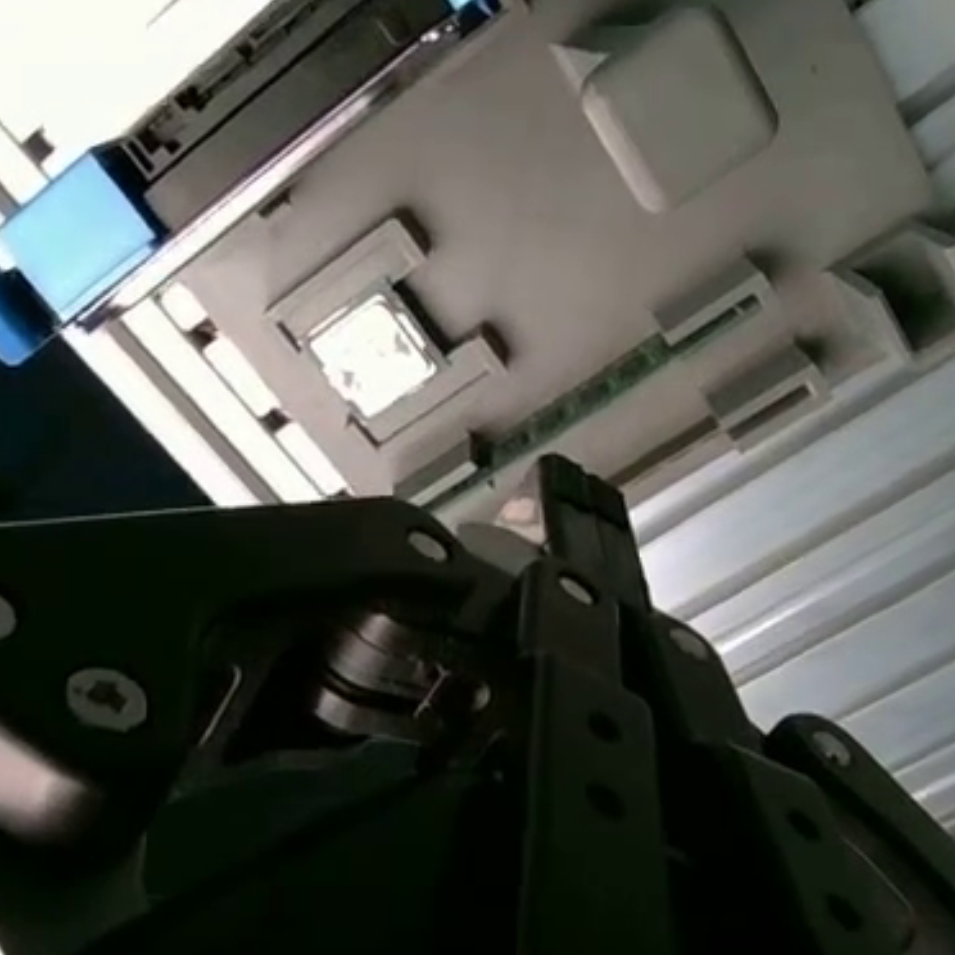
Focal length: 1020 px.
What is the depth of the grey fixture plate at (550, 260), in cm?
32.1
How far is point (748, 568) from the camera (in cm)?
39.5
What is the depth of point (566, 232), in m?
0.33
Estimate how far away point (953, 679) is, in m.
0.42
